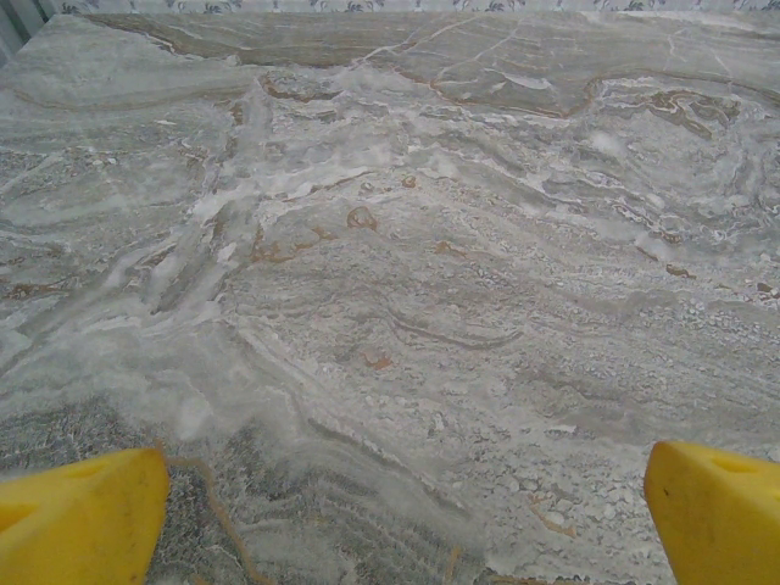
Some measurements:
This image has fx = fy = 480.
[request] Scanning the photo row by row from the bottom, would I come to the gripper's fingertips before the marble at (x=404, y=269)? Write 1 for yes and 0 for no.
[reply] 1
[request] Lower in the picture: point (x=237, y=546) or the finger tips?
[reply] point (x=237, y=546)
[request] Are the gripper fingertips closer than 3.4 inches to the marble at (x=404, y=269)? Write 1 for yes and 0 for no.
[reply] 0
